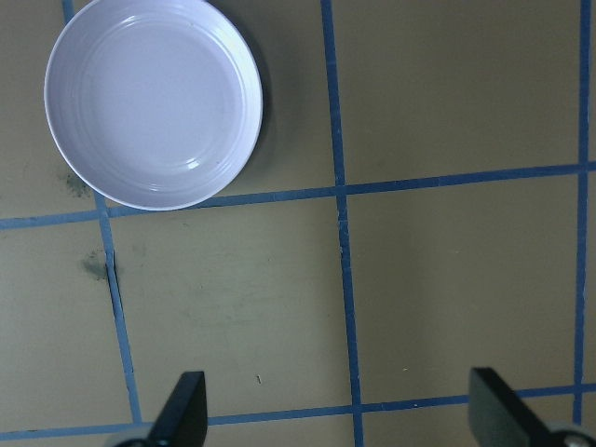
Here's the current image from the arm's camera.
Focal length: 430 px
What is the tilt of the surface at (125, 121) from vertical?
approx. 88°

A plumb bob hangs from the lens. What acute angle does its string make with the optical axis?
approx. 10°

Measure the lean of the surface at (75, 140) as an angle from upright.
approx. 52°

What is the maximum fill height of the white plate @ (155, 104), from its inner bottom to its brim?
approx. 0.9 inches

